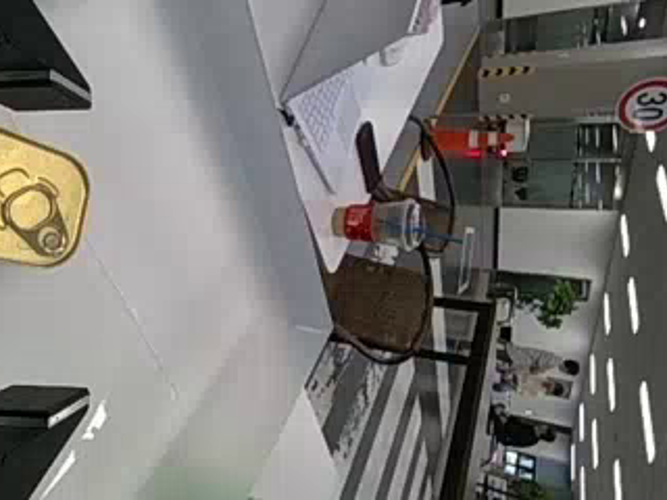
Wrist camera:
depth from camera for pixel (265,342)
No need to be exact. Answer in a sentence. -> Measured from the camera, pixel (265,342) is 44 centimeters away.
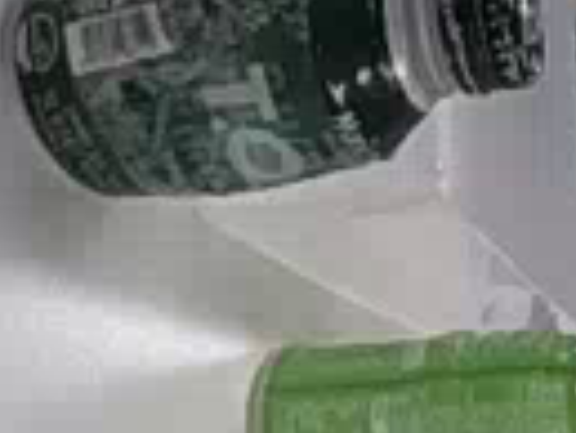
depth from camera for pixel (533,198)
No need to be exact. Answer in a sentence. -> Measured from the camera, pixel (533,198) is 55 centimeters away.
